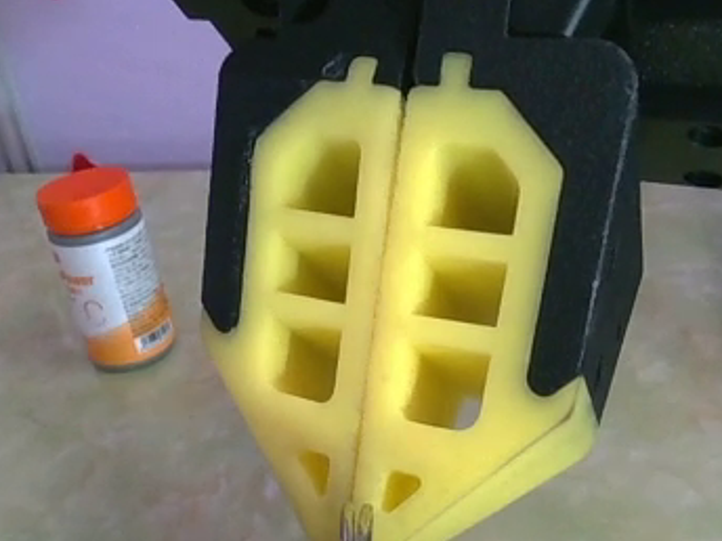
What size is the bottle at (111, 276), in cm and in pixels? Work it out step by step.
Physical size ~ 11.6 cm
Edges: (77, 170), (140, 366)
Size in the image = sqrt((140 - 77)**2 + (366 - 170)**2) = 206 px
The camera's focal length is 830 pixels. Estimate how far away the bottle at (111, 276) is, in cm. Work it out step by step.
Depth = focal length * physical size / size in the image = 830 * 11.6 / 206 = 46.7 cm
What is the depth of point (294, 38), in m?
0.106
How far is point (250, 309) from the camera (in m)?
0.109
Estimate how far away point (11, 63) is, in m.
0.826
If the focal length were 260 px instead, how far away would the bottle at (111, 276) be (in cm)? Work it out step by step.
Depth = focal length * physical size / size in the image = 260 * 11.6 / 206 = 14.6 cm
